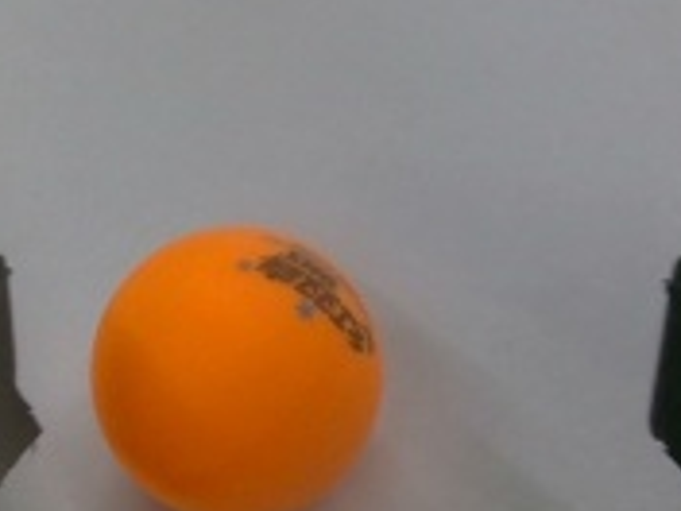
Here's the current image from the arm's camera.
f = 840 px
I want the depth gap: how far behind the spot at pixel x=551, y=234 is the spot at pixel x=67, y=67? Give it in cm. Roughly 3.6 cm.
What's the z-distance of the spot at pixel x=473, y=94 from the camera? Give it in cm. Somewhere near 18.4 cm.
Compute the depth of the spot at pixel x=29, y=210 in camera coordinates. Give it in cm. I'd say 16.5 cm.
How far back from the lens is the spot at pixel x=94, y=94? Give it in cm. About 18.7 cm.
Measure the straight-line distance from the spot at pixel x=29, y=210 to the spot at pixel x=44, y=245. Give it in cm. Roughly 1.0 cm.
